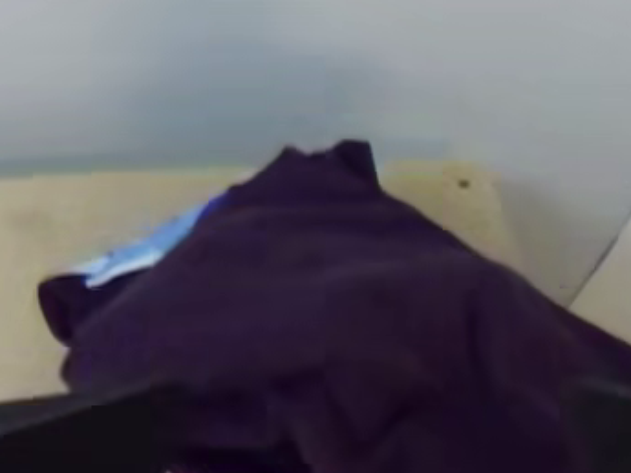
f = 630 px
distance from camera to point (295, 358): 18.2 cm
farther item, point (540, 252) vs point (417, 37): point (540, 252)
point (242, 320) depth: 19.1 cm
point (337, 50) depth from viewpoint: 43.5 cm
